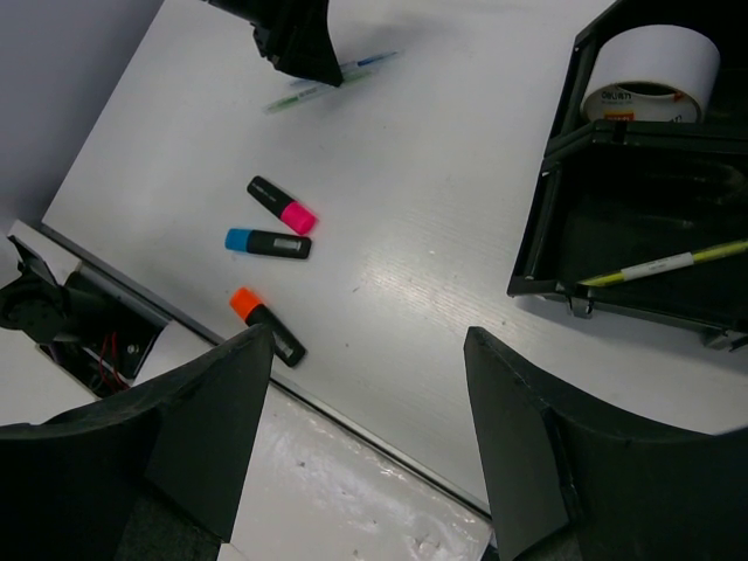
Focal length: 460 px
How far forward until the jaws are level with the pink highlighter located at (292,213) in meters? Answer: 0.283 m.
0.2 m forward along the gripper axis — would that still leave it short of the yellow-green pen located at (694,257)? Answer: No.
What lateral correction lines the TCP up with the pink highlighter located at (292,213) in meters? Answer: Left 0.093 m.
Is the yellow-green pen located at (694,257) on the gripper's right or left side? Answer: Right.
